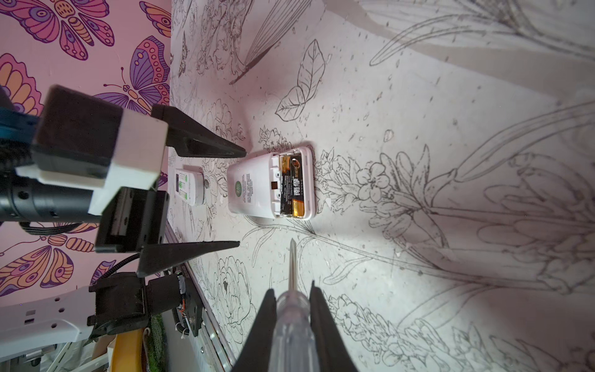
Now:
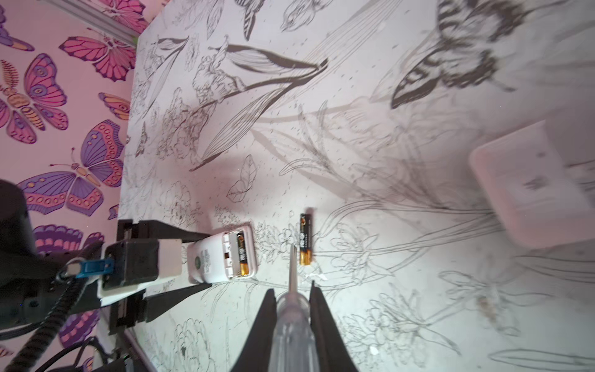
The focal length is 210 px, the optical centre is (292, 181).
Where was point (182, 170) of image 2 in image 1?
[222, 84]
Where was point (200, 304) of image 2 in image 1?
[241, 245]
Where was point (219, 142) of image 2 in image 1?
[267, 31]
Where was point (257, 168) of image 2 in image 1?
[327, 61]
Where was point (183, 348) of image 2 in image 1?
[225, 282]
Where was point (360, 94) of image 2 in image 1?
out of view
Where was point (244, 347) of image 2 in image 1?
on the gripper
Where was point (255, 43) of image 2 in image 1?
out of view
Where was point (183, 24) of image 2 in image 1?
out of view
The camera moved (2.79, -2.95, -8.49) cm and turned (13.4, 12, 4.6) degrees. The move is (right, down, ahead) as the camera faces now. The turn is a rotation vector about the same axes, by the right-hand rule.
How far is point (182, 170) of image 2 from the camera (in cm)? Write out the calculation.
Match in image 1: (222, 84)
Lens distortion: small, but non-square pixels can throw off triangulation
Depth ~ 37.1 cm
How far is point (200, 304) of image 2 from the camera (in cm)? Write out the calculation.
Match in image 1: (241, 245)
Lens distortion: small, but non-square pixels can throw off triangulation
Depth ~ 30.1 cm
